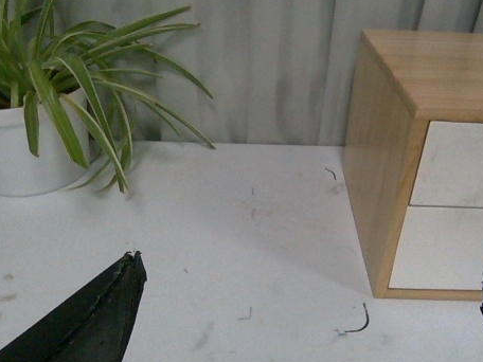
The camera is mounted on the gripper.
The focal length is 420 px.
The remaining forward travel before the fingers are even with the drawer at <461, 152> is 8.7 in.
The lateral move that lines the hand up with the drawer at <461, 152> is 5.7 in to the right.
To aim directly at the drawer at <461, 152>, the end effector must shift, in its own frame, down.
